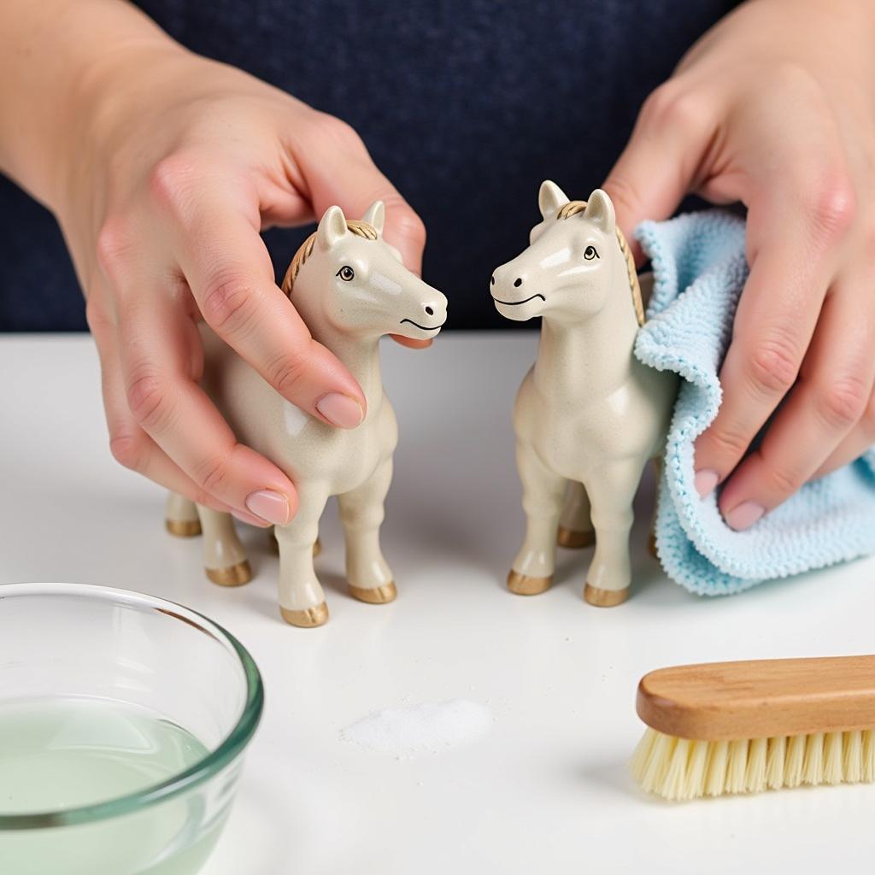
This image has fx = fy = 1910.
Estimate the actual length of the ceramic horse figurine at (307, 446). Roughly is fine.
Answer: 142 mm
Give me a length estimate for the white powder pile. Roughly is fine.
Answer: 47 mm
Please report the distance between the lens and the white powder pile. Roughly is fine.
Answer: 596 mm
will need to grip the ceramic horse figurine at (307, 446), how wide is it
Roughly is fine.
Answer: 65 mm
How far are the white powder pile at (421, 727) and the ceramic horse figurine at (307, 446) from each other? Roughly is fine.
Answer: 103 mm
